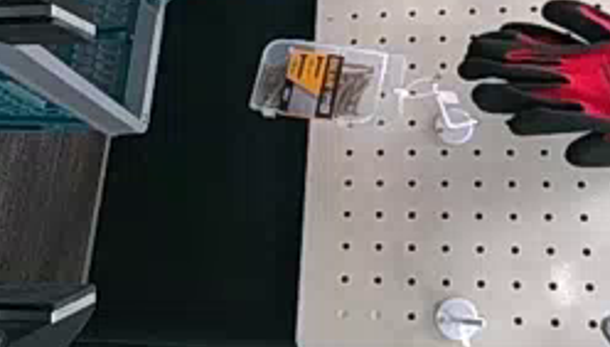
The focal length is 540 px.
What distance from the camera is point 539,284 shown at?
44.1 cm

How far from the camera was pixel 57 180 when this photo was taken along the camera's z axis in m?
0.58

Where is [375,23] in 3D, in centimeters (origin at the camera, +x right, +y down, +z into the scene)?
(7.1, -15.1, 53.1)

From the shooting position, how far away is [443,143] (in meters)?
0.48

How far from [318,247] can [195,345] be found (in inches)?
7.01

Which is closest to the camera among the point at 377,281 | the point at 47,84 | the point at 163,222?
the point at 47,84

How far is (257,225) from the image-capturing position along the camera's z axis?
1.862 ft

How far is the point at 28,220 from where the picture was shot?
550 millimetres

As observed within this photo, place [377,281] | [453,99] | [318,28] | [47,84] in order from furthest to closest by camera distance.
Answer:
[318,28] → [377,281] → [453,99] → [47,84]

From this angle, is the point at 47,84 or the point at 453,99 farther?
the point at 453,99

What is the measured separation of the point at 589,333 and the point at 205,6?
53.6cm

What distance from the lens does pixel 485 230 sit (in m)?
0.46

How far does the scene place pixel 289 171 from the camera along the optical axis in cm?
57.1

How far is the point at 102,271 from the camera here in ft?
1.99

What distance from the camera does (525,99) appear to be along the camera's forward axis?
35.9cm

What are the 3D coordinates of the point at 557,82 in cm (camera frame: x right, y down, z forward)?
(17.6, -6.4, 36.4)

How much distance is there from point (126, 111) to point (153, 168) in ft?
0.68

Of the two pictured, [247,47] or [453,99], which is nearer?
[453,99]

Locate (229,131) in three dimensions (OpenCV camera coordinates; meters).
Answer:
(-0.084, -0.047, 0.603)

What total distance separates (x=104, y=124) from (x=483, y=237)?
32.7 cm

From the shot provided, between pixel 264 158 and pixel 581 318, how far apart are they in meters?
0.34

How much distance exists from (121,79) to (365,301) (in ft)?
0.93

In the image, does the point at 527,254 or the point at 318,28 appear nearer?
the point at 527,254
